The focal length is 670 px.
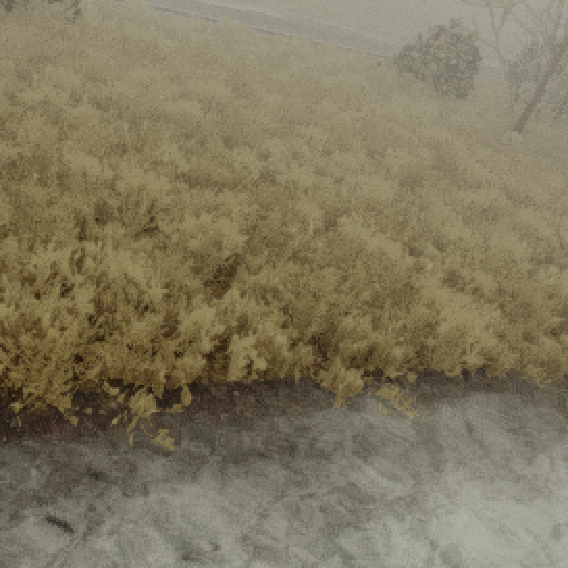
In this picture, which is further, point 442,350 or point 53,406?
point 442,350

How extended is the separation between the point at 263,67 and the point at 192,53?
2.25 metres

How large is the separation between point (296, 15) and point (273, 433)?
23234 millimetres

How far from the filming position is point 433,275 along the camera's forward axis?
7665 mm

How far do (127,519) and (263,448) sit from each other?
1.22m

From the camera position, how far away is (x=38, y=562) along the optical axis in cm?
373

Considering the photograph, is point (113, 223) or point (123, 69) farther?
point (123, 69)

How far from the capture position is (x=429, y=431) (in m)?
6.04

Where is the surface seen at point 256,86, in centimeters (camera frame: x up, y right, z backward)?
(378, -54, -1237)

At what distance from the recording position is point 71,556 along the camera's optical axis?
3832 mm

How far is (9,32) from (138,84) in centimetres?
245

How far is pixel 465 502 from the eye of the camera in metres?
5.57

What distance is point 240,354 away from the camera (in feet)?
17.7

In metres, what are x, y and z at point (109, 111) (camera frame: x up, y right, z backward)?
(2.70, -2.73, -9.83)

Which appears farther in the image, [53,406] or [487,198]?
[487,198]

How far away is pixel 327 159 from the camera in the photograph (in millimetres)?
10121

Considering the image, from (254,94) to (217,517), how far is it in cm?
909

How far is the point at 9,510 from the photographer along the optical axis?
12.6 feet

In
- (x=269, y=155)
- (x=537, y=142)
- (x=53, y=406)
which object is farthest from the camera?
(x=537, y=142)

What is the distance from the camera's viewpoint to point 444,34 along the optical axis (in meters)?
17.8

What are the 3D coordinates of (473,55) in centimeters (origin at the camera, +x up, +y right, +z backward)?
(603, 479, -1776)

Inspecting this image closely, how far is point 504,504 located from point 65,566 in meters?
3.43

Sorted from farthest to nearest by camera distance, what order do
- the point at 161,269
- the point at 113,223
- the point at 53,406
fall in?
the point at 113,223 → the point at 161,269 → the point at 53,406
